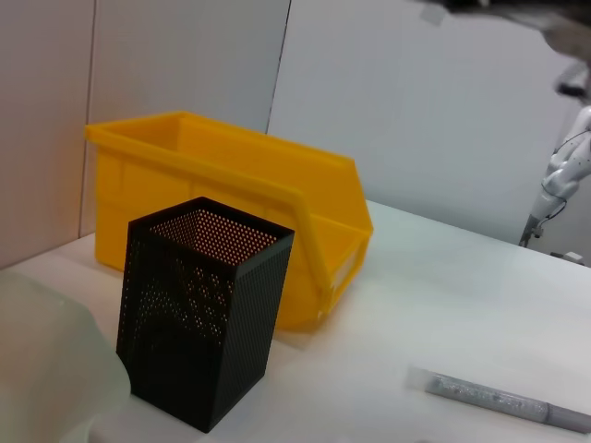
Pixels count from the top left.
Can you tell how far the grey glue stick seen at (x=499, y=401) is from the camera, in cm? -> ~40cm
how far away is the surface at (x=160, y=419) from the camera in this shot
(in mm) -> ~331mm
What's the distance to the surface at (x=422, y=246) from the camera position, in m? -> ~0.69m
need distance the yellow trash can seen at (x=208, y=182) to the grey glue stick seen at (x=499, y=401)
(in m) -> ~0.26m
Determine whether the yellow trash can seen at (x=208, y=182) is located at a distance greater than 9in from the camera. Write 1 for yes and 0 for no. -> 1
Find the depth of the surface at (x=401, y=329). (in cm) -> ~49cm
